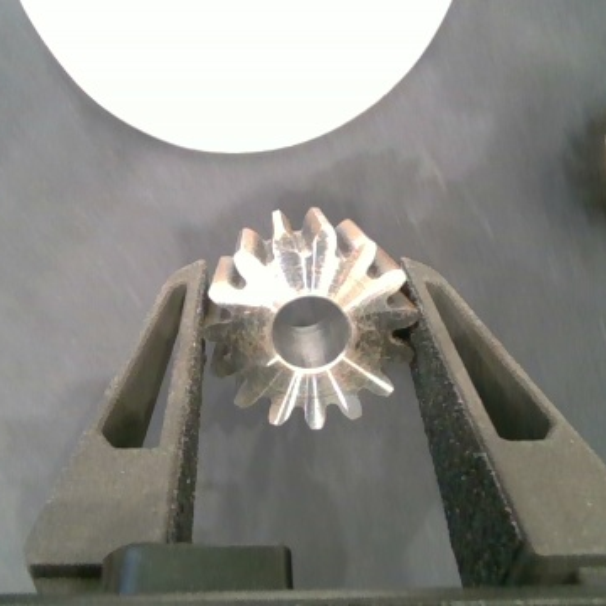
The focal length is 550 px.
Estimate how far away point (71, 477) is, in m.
0.071
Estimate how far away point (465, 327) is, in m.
0.097
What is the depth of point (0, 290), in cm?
18.7
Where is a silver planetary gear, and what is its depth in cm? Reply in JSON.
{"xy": [312, 347], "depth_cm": 11.0}
